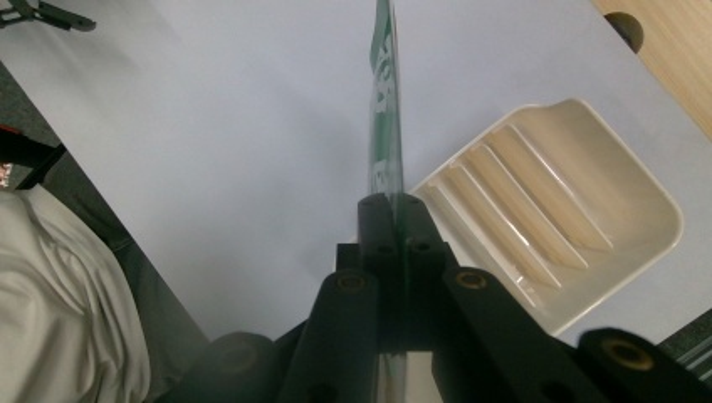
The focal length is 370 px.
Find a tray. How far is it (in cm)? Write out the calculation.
Pixel: (637, 197)
Endpoints: (485, 130), (614, 291)
Size in the image = sqrt((614 - 485)**2 + (291 - 130)**2) = 206 px
Physical size ~ 15.1 cm
Distance = focal length * physical size / size in the image = 370 * 15.1 / 206 = 27.1 cm
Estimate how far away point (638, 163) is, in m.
0.252
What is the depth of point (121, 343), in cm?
47.4
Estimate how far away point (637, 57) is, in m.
0.333
